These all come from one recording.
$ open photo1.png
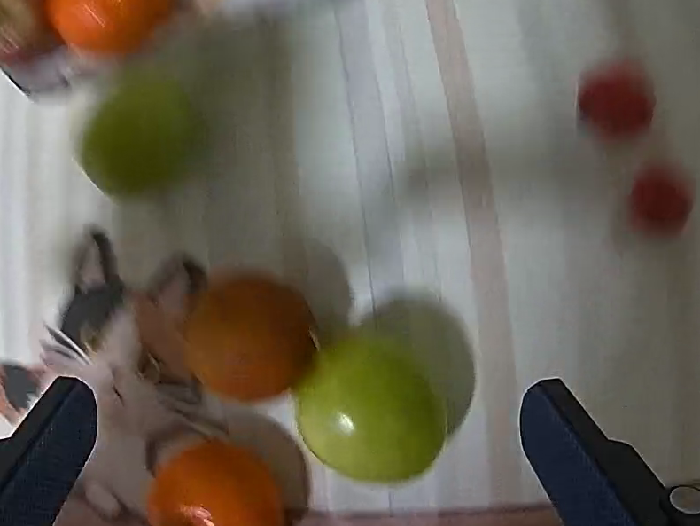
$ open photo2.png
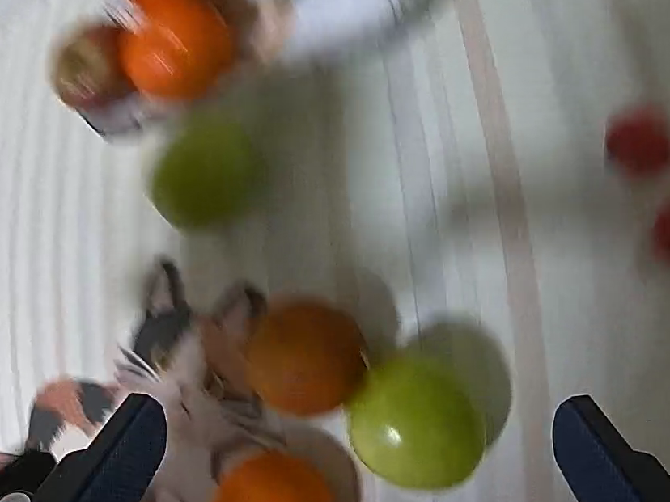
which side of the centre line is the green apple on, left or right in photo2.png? left
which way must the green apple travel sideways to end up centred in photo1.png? right
